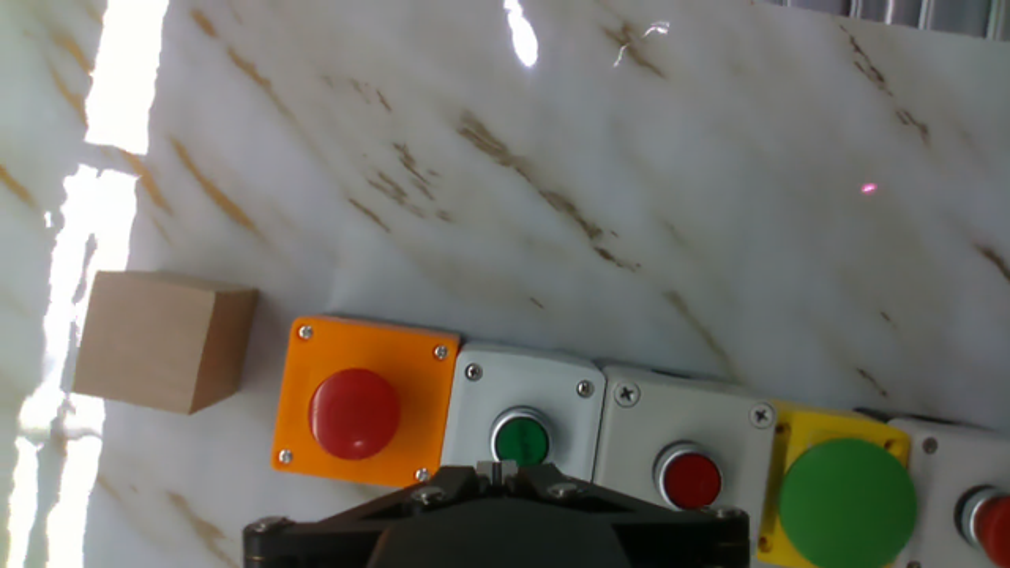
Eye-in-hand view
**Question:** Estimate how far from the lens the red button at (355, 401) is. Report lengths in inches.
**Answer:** 12.2 inches

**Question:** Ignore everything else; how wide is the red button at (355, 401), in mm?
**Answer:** 39 millimetres

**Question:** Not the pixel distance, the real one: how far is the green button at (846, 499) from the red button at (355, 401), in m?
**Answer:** 0.218 metres

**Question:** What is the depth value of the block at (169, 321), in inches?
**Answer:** 13.3 inches

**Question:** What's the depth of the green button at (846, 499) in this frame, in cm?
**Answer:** 31.3 centimetres

